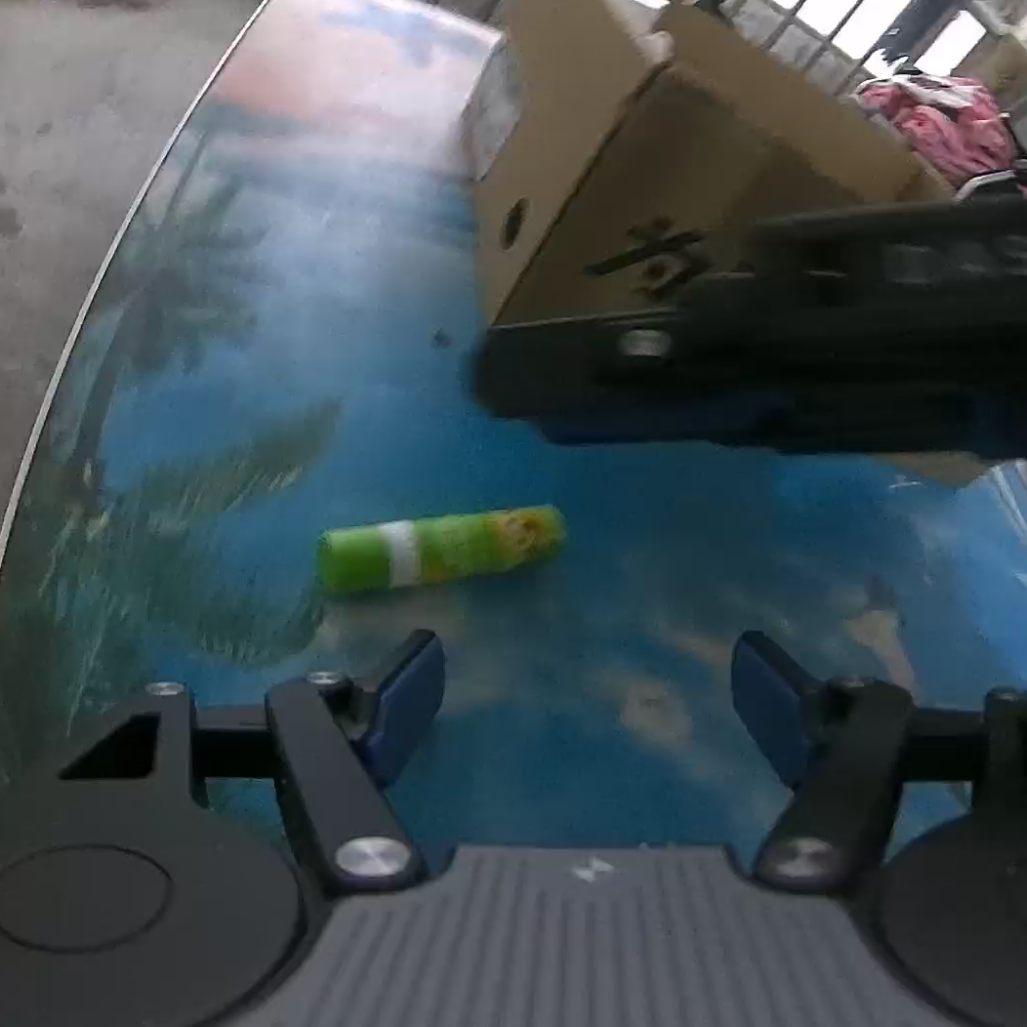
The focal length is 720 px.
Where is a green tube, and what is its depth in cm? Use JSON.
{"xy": [428, 551], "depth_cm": 17.3}
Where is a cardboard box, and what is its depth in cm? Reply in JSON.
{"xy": [623, 145], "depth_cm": 20.2}
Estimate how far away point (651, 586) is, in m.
0.226
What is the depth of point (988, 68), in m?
1.809
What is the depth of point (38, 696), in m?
0.113
